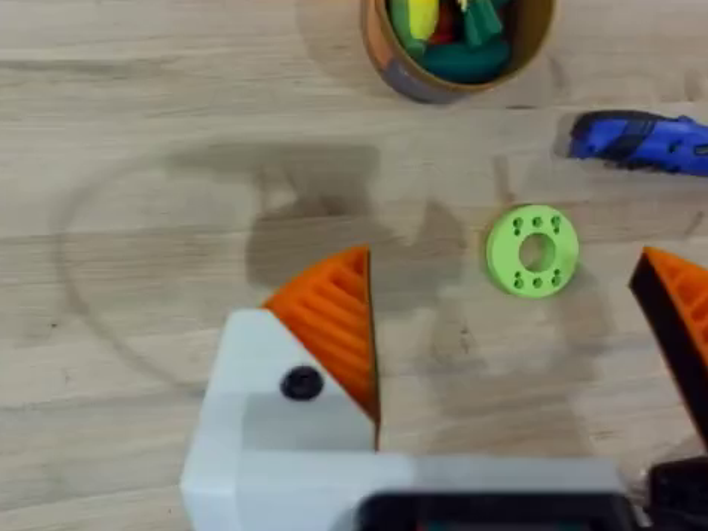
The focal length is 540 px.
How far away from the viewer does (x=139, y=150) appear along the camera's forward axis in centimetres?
46.1

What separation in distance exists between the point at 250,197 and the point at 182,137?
0.245 feet

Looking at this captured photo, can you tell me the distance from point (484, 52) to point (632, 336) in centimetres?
33.8

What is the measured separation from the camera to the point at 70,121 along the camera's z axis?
17.69 inches

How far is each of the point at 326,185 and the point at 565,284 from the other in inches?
10.30

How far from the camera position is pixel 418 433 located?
0.528 m

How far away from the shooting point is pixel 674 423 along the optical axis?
1.896 ft

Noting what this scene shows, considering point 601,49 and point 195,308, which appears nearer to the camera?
point 195,308

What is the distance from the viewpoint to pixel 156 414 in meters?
0.483

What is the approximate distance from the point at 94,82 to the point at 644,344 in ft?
1.906

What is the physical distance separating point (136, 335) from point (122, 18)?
0.263 metres

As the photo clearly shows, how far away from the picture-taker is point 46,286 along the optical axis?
0.458 meters

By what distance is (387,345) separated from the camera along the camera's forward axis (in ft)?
1.687

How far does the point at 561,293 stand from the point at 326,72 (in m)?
0.314

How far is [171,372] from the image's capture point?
482mm

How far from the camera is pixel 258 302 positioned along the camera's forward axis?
490mm

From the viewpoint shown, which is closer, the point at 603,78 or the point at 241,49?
the point at 241,49

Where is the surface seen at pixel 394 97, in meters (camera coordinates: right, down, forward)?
(0.038, -0.153, 0.495)

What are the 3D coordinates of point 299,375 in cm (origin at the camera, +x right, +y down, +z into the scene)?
(-1.4, 2.8, 13.8)

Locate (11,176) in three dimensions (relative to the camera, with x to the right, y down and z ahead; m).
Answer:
(-0.276, -0.072, 0.446)

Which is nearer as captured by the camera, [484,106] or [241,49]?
[241,49]
